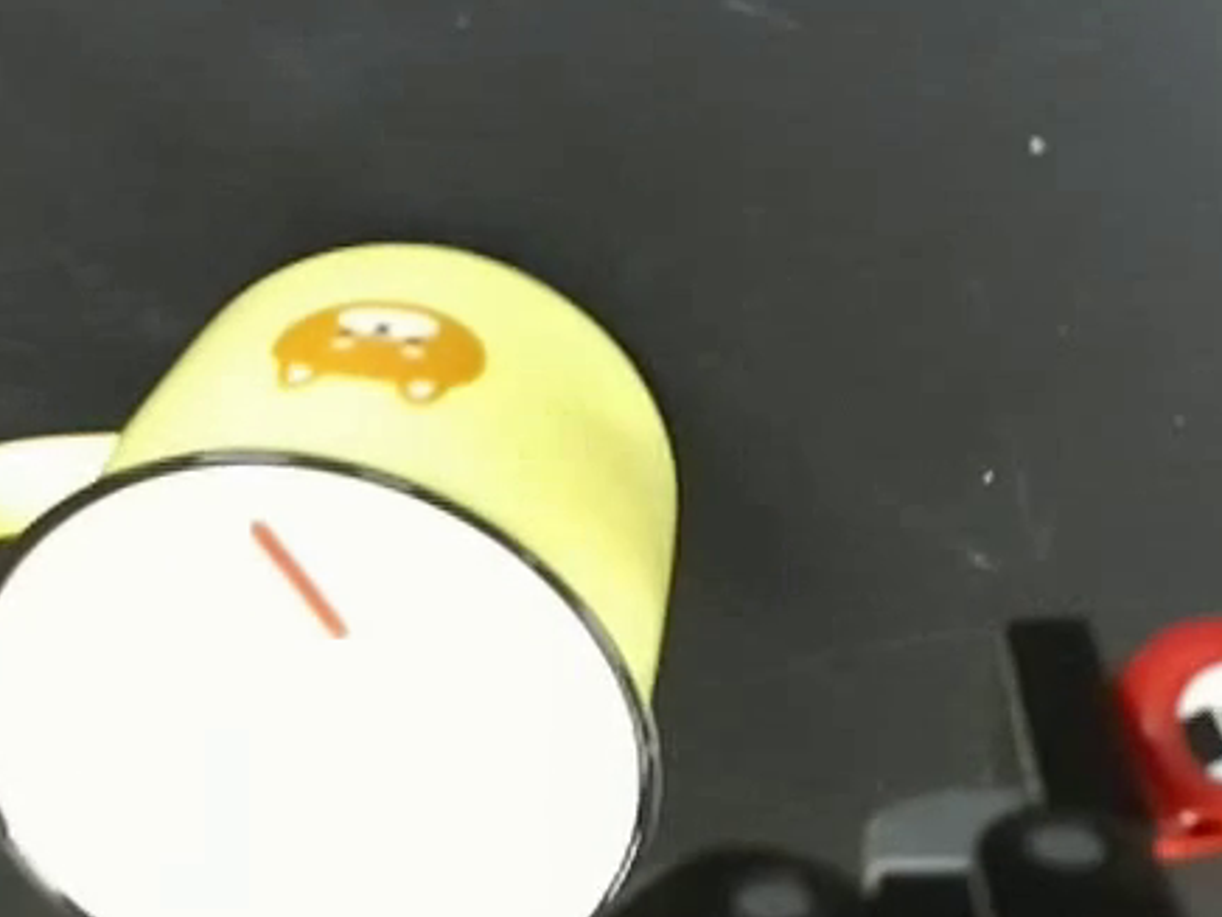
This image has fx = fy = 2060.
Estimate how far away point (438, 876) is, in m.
0.29
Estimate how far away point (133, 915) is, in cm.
29.0
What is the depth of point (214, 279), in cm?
34.0
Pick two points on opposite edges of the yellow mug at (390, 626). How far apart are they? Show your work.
True span ≈ 11.2 cm
Endpoints: (4, 837), (673, 472)
Apparent span = √((673 − 4)² + (837 − 472)²) = 762 px
